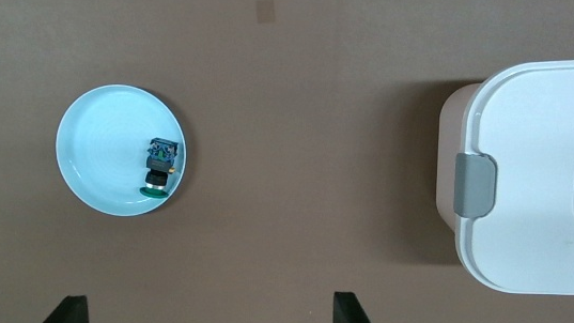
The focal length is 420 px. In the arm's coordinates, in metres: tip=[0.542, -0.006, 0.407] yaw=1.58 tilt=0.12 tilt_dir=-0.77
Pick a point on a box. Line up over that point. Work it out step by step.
Box: at (525, 226)
Going straight down, the gripper lands at: (257, 137)
Offset right in the image ≈ 0.275 m
Offset up in the image ≈ -0.067 m
Image right, in the arm's axes = (cos(yaw), sin(yaw)) = (cos(1.58), sin(1.58)) = (-0.009, 1.000)
Image up, in the arm's axes = (-sin(yaw), cos(yaw)) = (-1.000, -0.009)
Move = offset right · image right + offset up · image up = 0.275 · (-0.009, 1.000) + (-0.067) · (-1.000, -0.009) = (0.065, 0.276) m
New position = tip + move = (0.542, -0.006) + (0.065, 0.276) = (0.607, 0.270) m
Length of the move = √(0.065² + 0.276²) = 0.284 m
Lined up already (within 0.02 m)? 0.284 ≥ 0.02, so no
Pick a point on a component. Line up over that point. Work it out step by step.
Component: at (158, 167)
Going straight down, the gripper lands at: (257, 137)
Offset right in the image ≈ -0.131 m
Offset up in the image ≈ -0.034 m
Image right, in the arm's axes = (cos(yaw), sin(yaw)) = (cos(1.58), sin(1.58)) = (-0.009, 1.000)
Image up, in the arm's axes = (-sin(yaw), cos(yaw)) = (-1.000, -0.009)
Move = offset right · image right + offset up · image up = -0.131 · (-0.009, 1.000) + (-0.034) · (-1.000, -0.009) = (0.035, -0.131) m
New position = tip + move = (0.542, -0.006) + (0.035, -0.131) = (0.577, -0.137) m
Length of the move = √(0.035² + (-0.131)²) = 0.136 m
Lined up already (within 0.02 m)? 0.136 ≥ 0.02, so no
